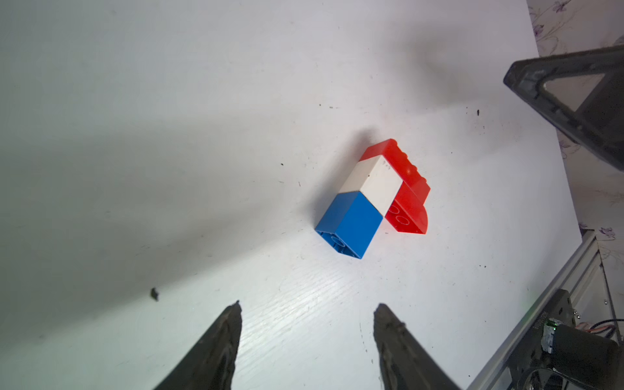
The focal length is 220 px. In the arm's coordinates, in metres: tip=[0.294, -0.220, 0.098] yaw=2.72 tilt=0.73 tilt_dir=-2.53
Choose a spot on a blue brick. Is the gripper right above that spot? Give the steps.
Blue brick: at (349, 222)
Spot straight below the gripper: (265, 277)
Error right in the picture ≈ 0.056 m
Error up in the picture ≈ 0.038 m
Picture right, in the arm's axes = (cos(yaw), sin(yaw)) = (cos(2.72), sin(2.72)) = (-0.912, 0.409)
Picture up, in the arm's axes = (-sin(yaw), cos(yaw)) = (-0.409, -0.912)
Move = error right × picture right + error up × picture up = 0.056 × (-0.912, 0.409) + 0.038 × (-0.409, -0.912) = (-0.067, -0.012) m
New position = tip + move = (0.294, -0.220) + (-0.067, -0.012) = (0.227, -0.232) m
Distance to move = √((-0.067)² + (-0.012)²) = 0.068 m
Lined up (within 0.02 m)? 0.068 ≥ 0.02, so no
